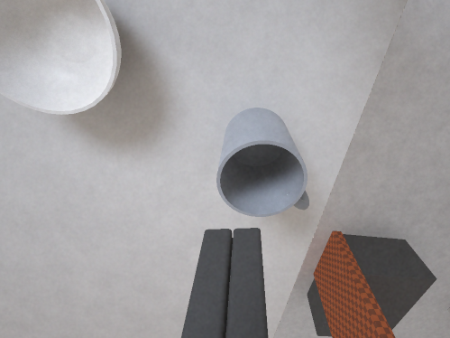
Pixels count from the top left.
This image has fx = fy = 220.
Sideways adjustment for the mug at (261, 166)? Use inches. Right 1.0 inches.
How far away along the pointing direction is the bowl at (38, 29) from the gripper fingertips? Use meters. About 0.158 meters.
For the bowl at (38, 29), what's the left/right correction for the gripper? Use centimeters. Left 18.3 centimeters.
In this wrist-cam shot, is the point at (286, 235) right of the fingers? Yes.
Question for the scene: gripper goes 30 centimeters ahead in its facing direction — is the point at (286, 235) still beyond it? No.
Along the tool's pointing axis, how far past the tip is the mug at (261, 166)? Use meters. About 0.159 meters.
